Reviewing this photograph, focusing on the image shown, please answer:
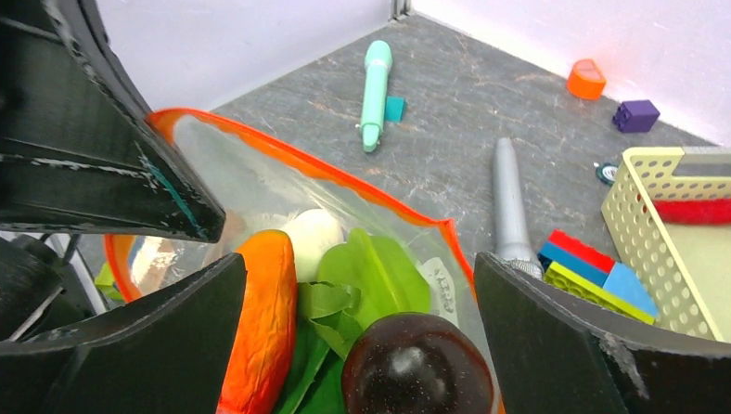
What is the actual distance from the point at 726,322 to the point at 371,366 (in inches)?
15.80

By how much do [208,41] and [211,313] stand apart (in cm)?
63.1

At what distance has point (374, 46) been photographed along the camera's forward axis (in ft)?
2.13

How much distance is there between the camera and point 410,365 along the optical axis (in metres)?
0.17

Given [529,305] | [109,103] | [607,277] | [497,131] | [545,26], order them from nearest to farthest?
1. [529,305]
2. [109,103]
3. [607,277]
4. [497,131]
5. [545,26]

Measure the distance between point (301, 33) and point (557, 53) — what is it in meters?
0.45

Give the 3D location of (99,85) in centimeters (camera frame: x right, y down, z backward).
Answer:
(-8.3, -3.8, -12.5)

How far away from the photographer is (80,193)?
5.46 inches

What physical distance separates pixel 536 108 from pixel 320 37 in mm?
424

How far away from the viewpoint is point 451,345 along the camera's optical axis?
6.78 inches

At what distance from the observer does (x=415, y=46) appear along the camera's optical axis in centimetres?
72.6

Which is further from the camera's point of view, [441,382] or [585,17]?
[585,17]

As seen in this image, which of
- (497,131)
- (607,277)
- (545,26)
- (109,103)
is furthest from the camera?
(545,26)

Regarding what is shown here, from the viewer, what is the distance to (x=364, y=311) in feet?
0.74

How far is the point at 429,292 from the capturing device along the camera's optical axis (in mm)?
225

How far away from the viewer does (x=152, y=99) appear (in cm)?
62.6

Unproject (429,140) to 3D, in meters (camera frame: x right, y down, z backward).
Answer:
(0.088, -0.092, -0.562)

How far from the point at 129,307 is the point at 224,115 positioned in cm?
56.9

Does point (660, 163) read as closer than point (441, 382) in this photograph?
No

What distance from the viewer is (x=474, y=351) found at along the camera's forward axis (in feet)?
0.58

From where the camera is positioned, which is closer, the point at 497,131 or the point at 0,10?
the point at 0,10

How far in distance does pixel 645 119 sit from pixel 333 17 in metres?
0.55

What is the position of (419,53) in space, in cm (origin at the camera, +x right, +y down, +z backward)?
(9.5, -27.0, -71.0)
